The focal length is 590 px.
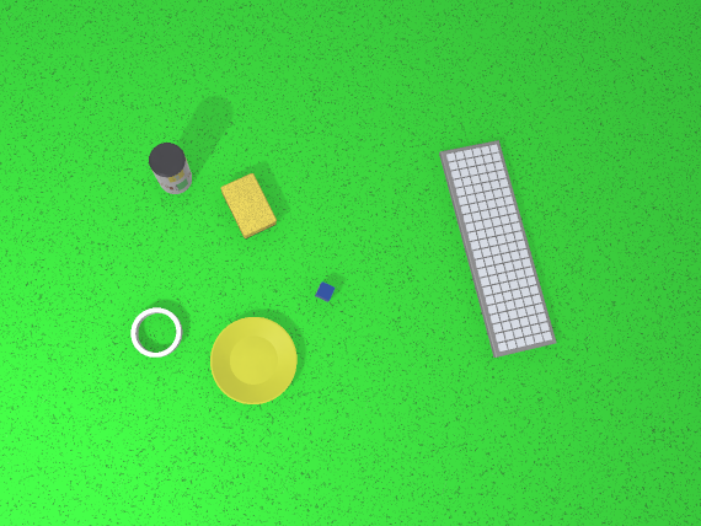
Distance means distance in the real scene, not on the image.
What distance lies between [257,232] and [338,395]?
0.356 meters

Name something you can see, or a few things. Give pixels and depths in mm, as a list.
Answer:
- can [170,167]: 1039 mm
- keyboard [497,248]: 1225 mm
- plate [253,360]: 1125 mm
- sponge [249,205]: 1137 mm

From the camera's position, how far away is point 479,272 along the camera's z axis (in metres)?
1.211

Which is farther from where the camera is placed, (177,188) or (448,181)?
(448,181)

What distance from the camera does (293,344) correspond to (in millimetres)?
1123

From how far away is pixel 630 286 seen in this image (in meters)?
1.275

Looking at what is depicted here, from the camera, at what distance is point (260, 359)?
112.7 cm

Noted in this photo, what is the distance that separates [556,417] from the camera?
120.6 cm

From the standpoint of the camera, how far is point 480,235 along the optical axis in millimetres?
1224

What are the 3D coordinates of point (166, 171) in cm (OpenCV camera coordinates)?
(-33.2, -16.6, 103.7)

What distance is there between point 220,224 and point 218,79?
310mm

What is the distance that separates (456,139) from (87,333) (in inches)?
33.29

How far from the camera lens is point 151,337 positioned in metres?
1.105

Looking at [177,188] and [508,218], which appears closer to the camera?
[177,188]

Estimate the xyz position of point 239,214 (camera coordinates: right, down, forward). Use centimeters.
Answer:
(-21.7, -9.5, 113.2)

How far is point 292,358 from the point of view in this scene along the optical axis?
1122mm

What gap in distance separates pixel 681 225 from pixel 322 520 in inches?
37.96
